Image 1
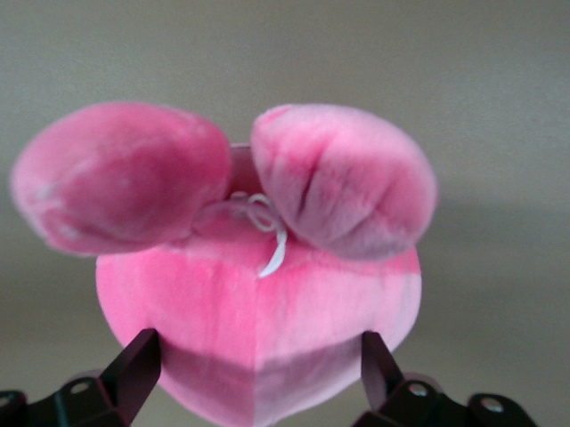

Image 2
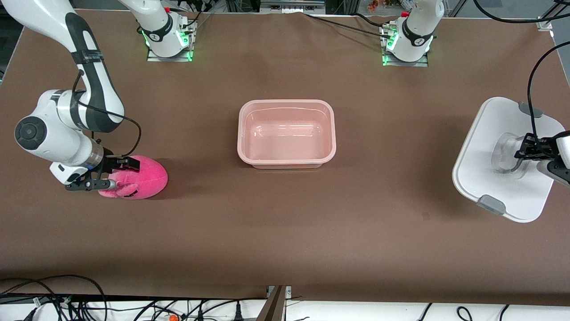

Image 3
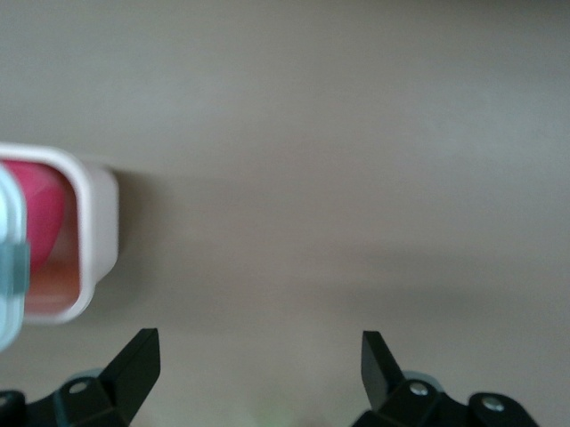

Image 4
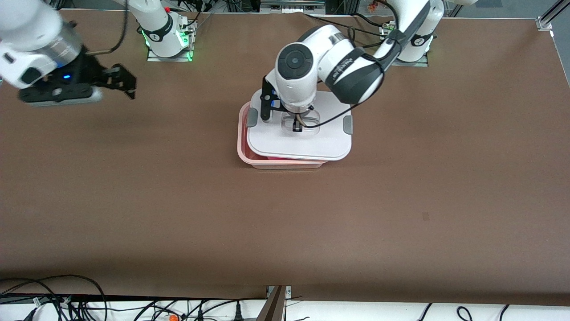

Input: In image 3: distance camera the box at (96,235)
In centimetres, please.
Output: 48.2 centimeters
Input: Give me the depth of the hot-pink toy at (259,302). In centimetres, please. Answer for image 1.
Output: 12.1 centimeters
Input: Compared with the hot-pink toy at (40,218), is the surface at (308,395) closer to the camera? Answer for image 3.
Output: no
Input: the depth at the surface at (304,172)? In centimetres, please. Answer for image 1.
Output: 10.3 centimeters
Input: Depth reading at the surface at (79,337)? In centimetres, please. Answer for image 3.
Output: 62.4 centimeters
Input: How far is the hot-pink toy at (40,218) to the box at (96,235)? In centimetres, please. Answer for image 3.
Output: 7.5 centimeters
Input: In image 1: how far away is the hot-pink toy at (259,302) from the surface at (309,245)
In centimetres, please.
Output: 2.7 centimeters
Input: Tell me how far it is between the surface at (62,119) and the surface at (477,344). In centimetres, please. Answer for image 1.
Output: 37.0 centimeters
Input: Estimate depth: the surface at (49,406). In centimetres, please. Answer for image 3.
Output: 10.7 centimeters
